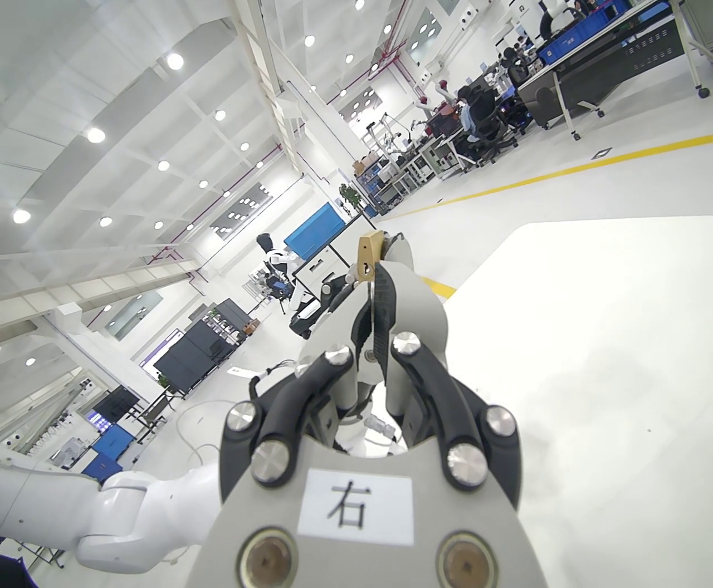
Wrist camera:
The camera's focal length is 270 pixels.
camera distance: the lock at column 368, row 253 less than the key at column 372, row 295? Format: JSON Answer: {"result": false}
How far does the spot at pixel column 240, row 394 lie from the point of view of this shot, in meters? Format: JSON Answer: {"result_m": 3.850}
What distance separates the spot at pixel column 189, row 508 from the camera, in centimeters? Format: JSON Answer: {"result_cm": 33.6}
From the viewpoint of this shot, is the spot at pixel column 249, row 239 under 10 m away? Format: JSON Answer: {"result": true}
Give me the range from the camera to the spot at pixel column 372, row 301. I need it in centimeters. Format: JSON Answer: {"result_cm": 13.3}
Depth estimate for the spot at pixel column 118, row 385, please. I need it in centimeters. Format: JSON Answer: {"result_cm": 506.9}
